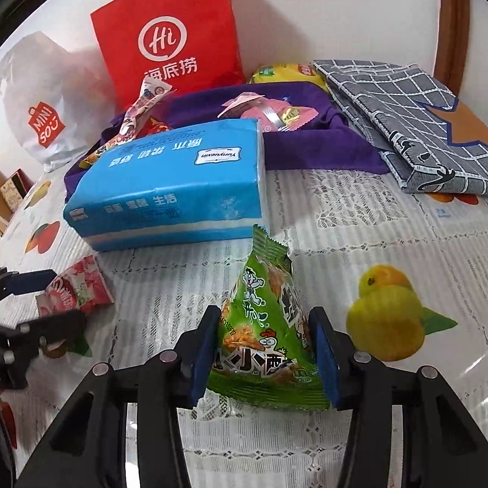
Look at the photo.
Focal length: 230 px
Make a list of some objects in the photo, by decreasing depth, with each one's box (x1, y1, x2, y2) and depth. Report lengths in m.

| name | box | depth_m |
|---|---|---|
| yellow snack bag | [249, 63, 327, 92] | 0.311 |
| purple cloth | [64, 82, 389, 201] | 0.184 |
| red white snack package | [36, 255, 114, 316] | 0.135 |
| blue tissue pack | [63, 119, 268, 251] | 0.119 |

